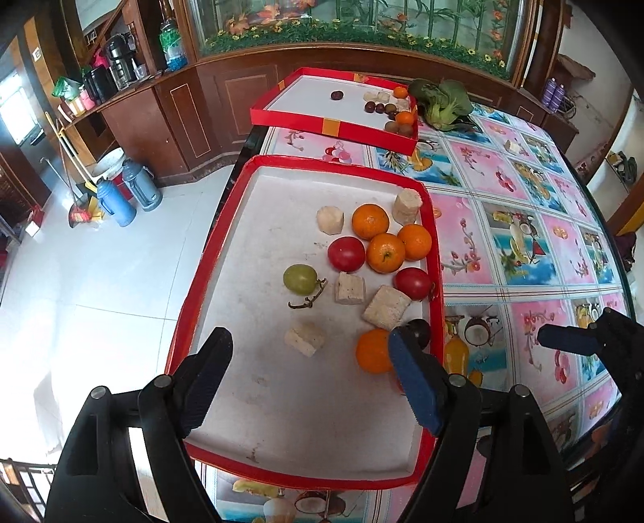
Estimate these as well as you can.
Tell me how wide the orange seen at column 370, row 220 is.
Approx. 36 mm.
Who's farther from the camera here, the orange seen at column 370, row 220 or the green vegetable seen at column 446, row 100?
The green vegetable.
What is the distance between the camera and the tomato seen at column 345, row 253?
Approx. 207 mm.
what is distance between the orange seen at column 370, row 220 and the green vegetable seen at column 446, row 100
Approx. 324 mm.
